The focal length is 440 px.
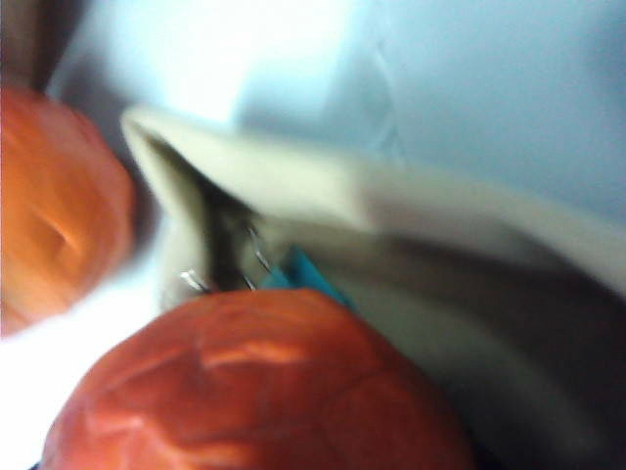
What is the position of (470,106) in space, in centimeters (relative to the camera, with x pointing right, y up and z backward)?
(3.6, 3.0, -10.5)

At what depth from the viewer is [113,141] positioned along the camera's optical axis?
0.177 metres

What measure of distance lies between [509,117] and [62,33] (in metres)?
0.182

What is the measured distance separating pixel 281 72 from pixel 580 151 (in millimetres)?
83

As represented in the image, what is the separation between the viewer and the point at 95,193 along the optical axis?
145mm

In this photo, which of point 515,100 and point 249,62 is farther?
point 249,62

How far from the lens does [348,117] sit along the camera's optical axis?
0.402 feet

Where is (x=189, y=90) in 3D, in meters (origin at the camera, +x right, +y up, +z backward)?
(-0.045, 0.050, -0.155)

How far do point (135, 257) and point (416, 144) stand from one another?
119 mm

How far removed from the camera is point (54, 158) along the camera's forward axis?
0.448ft

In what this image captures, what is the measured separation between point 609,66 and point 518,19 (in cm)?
2.2

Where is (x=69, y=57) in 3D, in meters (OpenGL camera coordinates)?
(-0.105, 0.075, -0.189)

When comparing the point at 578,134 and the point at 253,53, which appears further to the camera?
the point at 253,53

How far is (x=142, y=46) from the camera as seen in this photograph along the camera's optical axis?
0.547 feet

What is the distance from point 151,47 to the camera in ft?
0.539

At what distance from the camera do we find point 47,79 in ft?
0.622

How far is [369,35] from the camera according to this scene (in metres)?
0.118

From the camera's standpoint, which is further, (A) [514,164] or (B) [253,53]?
(B) [253,53]

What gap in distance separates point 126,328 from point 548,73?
6.61 inches

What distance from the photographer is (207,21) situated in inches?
5.83
